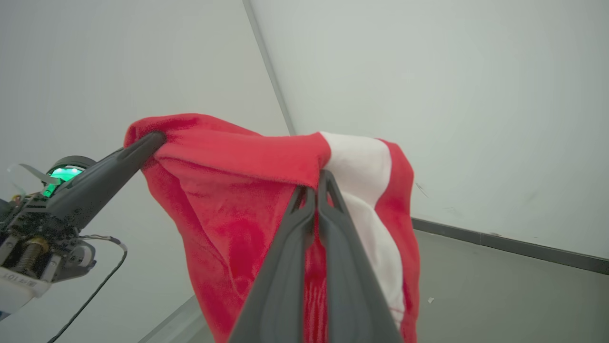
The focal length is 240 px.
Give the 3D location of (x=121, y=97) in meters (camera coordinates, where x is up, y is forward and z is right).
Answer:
(0.159, 0.510, -0.410)

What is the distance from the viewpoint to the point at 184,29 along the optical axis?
1.882 feet

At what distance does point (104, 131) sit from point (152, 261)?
13.30 inches

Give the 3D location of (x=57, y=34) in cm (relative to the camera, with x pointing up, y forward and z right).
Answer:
(26.0, 42.4, -48.0)

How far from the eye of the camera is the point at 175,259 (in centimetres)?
63.6

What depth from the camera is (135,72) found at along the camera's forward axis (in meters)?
0.520

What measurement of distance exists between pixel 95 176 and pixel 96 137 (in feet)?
1.559

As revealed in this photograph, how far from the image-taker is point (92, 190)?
144 millimetres

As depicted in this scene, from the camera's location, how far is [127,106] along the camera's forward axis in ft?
1.711

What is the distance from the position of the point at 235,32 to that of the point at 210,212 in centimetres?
66.7

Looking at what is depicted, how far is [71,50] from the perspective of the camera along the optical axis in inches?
17.42

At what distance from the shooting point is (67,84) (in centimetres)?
44.7

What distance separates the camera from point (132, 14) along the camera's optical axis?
499 mm

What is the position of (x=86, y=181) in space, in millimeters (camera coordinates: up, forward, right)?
(-8, 144, -139)

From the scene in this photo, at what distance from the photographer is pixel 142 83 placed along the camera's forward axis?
0.533m

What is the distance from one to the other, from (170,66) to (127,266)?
0.499 m

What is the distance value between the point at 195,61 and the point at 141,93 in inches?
6.20

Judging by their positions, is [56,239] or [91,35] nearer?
[56,239]

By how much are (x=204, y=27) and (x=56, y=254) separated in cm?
62.5
